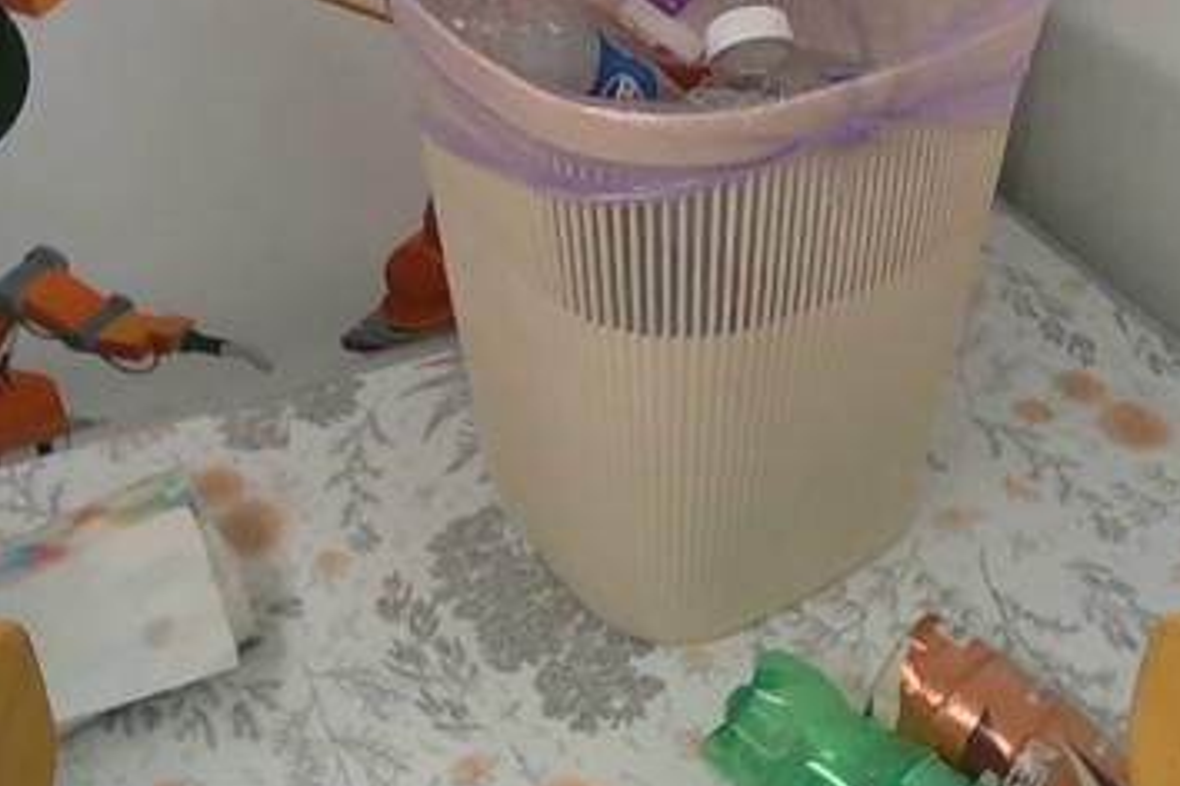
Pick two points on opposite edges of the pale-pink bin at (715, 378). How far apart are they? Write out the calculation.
Real size ≈ 24.3 cm
Edges: (454, 297), (996, 186)
Size in pixels = √((996 - 454)² + (297 - 186)²) = 553 px
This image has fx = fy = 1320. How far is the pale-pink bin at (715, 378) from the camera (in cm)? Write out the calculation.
Depth = focal length · real size / size in pixels = 1320 · 24.3 / 553 = 58.0 cm
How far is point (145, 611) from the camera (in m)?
0.587
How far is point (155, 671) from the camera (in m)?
0.574
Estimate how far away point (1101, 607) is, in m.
0.640
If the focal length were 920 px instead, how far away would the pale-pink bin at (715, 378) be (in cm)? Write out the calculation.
Depth = focal length · real size / size in pixels = 920 · 24.3 / 553 = 40.4 cm
